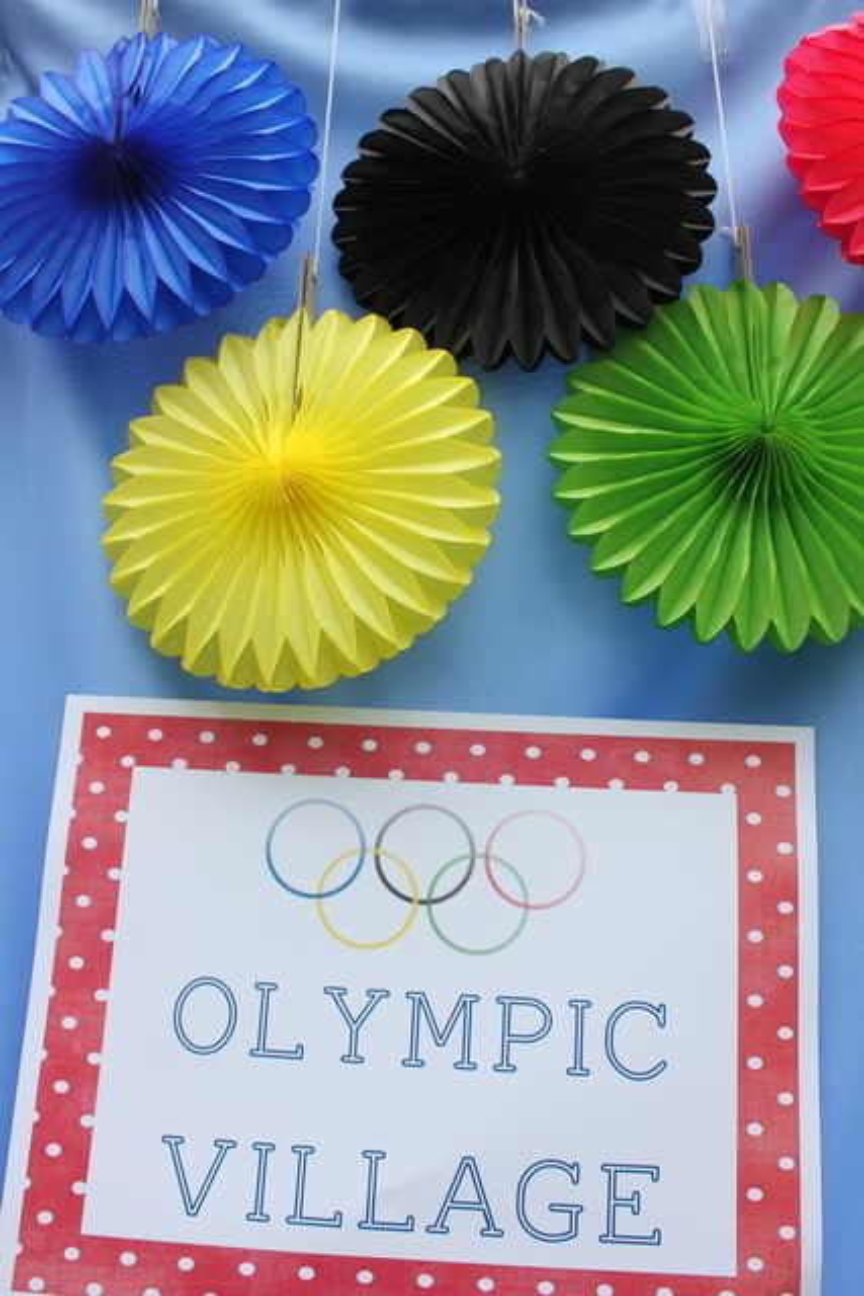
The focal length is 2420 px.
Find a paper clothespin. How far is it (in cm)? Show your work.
Location: (304, 322)
Edge pixels: (294, 418), (310, 252)
Apparent size = √((310 - 294)² + (418 - 252)²) = 167 px
True size ≈ 7.2 cm
Distance from the camera = focal length · true size / apparent size = 2420 · 7.2 / 167 = 104.3 cm
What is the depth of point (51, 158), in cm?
101.4
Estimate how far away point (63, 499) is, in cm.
105.1
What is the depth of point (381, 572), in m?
0.964
